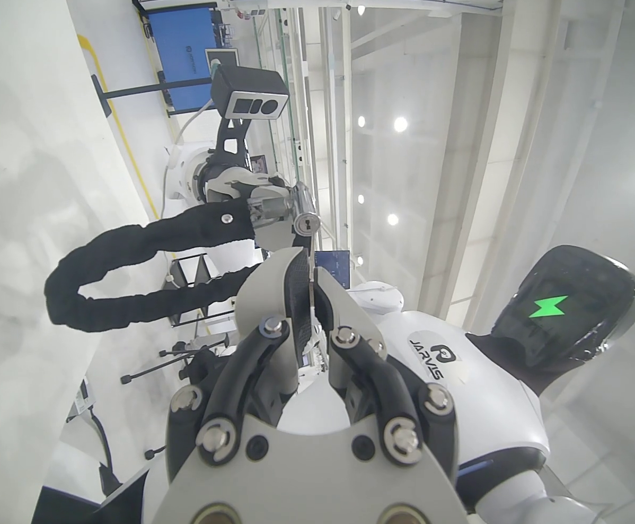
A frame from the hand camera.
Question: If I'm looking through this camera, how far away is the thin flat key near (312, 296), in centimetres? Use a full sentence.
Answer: The range from the camera to the thin flat key near (312, 296) is 11.9 cm.

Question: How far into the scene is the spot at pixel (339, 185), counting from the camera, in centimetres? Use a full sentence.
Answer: The camera sees the spot at pixel (339, 185) at a depth of 571.8 cm.

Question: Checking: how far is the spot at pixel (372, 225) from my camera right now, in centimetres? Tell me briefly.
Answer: The depth at the spot at pixel (372, 225) is 595.3 cm.

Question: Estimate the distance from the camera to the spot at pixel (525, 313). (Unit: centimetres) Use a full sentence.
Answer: The distance between the camera and the spot at pixel (525, 313) comes out to 44.3 cm.

